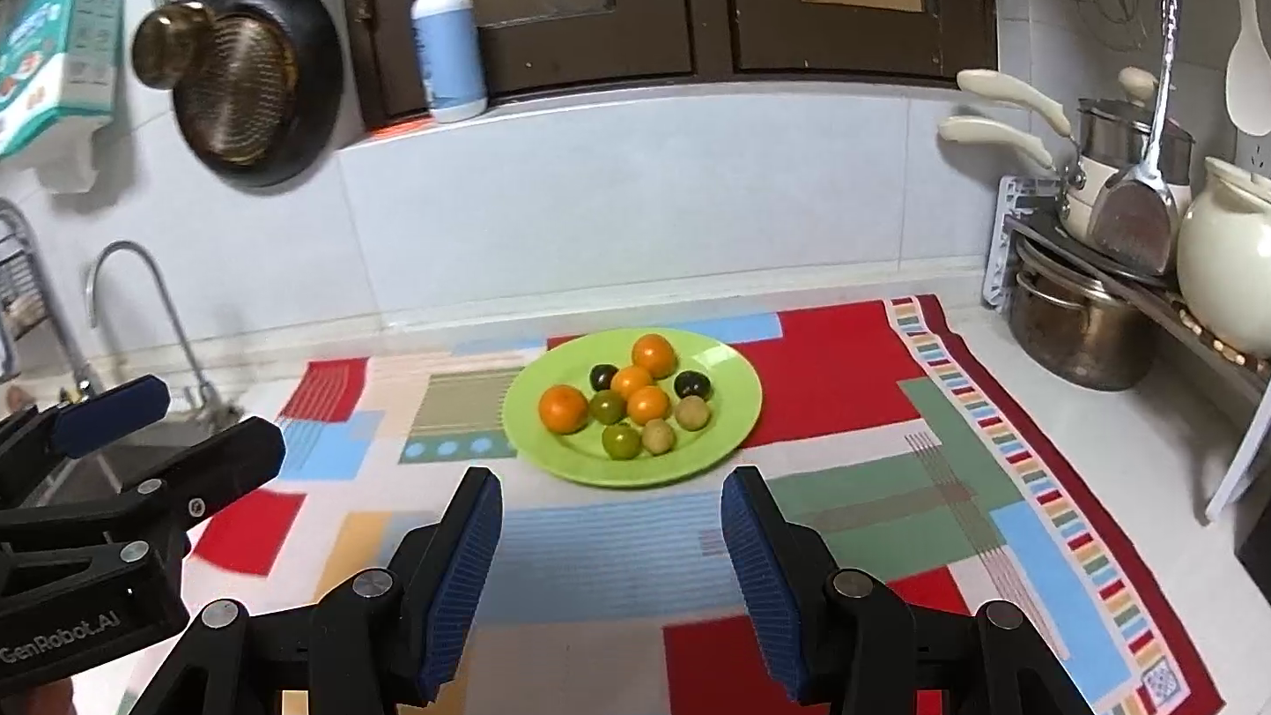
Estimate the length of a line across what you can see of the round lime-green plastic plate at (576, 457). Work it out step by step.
Real span ≈ 21.5 cm
Edge pixels: (503, 408), (759, 408)
Apparent span = 759 - 503 = 256 px
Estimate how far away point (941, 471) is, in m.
0.352
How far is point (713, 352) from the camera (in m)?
0.503
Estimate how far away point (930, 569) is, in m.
0.280
